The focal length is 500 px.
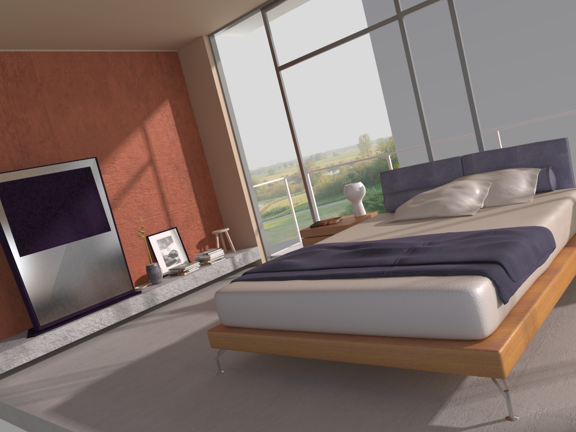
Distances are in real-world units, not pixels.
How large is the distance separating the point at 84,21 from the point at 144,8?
619mm

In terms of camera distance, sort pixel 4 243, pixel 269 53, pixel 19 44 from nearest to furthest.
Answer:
pixel 4 243
pixel 19 44
pixel 269 53

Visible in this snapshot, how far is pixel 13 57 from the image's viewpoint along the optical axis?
17.5 ft

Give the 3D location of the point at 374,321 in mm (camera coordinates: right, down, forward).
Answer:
(430, 526, 2487)

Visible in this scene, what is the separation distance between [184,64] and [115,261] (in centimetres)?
302

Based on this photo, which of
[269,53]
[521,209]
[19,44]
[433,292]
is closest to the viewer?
[433,292]

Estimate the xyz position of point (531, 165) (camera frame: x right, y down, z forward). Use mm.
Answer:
(1959, -409, 4008)

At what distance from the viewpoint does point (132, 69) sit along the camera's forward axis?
638 cm

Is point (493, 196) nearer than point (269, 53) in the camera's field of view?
Yes

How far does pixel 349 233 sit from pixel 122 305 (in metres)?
2.64

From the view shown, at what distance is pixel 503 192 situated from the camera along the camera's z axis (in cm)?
379

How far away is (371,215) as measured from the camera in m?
5.05

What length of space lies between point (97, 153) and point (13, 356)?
2461 millimetres

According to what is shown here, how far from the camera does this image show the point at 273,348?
297 centimetres

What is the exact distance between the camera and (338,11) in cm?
2378

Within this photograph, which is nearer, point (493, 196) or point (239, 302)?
point (239, 302)

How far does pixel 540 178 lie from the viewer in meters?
3.81

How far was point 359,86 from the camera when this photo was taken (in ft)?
79.3

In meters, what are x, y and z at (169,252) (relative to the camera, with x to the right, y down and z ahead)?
(-1.53, 0.47, 6.40)

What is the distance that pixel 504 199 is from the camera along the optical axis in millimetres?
3742

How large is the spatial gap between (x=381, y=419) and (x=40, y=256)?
386 cm

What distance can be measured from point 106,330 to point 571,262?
4500 mm

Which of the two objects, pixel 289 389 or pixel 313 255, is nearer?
pixel 289 389
